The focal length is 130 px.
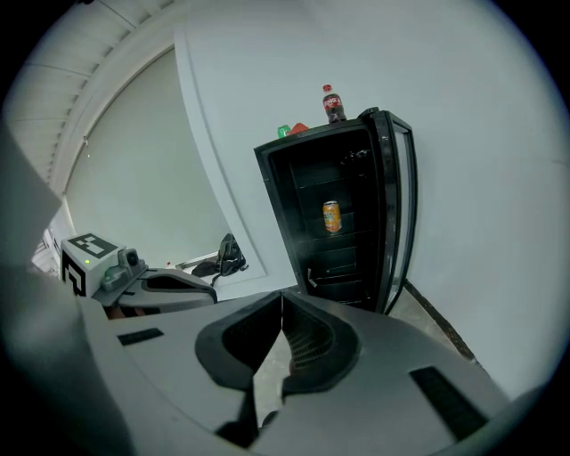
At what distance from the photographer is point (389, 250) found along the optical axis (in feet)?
1.31

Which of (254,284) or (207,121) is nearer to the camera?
(207,121)

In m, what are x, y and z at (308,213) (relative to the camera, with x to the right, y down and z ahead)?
(0.121, -0.077, 0.723)

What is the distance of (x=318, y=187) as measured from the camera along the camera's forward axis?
659 mm

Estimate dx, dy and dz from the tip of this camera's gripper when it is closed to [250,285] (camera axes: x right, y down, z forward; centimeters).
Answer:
(-29.0, 43.1, 94.4)

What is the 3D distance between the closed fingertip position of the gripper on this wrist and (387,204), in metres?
0.41

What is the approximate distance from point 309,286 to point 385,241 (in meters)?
0.40

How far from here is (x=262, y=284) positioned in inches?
40.83

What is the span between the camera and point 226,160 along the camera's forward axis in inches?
26.36

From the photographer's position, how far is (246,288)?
3.507 ft

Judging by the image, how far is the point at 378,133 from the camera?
0.889 feet

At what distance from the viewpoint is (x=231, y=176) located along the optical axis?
2.321ft

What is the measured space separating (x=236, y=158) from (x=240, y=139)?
108 mm

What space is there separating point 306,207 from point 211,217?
24.06 inches

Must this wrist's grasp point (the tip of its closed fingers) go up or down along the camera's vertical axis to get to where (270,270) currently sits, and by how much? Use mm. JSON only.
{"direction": "down", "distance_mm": 265}

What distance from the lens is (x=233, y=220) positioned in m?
0.82

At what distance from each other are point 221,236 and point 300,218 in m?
0.57

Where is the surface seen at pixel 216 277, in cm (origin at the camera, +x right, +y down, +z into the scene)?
(-55.2, 39.8, 96.5)

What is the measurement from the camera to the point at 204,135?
0.61 m

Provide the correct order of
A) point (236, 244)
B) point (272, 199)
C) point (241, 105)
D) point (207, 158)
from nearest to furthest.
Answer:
point (272, 199) < point (241, 105) < point (207, 158) < point (236, 244)

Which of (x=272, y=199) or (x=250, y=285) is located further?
(x=250, y=285)

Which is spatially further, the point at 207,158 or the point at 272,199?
the point at 207,158

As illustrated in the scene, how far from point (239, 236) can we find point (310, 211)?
0.49 metres

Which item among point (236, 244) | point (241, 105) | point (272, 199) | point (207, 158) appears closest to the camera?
point (272, 199)

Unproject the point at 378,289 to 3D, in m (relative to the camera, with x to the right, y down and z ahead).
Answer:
(0.405, 0.270, 0.491)

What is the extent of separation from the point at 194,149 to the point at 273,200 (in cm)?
64.2

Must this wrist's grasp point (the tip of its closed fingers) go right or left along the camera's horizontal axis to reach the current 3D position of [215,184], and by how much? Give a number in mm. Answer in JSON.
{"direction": "left", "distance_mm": 416}
